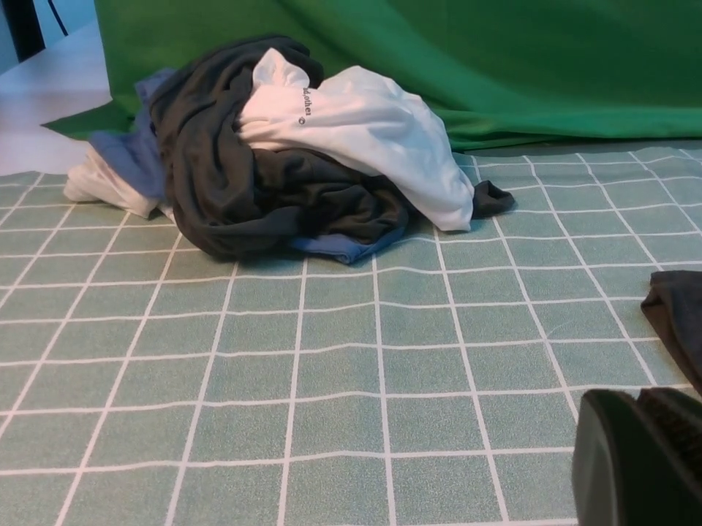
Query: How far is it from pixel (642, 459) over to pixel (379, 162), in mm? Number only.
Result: 373
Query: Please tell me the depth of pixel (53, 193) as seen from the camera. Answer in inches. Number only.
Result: 22.0
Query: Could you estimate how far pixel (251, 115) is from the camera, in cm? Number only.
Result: 46.1
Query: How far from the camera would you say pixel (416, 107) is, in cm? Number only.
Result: 53.0
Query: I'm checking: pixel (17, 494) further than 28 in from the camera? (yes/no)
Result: No.
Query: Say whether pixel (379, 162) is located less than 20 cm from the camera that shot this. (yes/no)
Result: No.
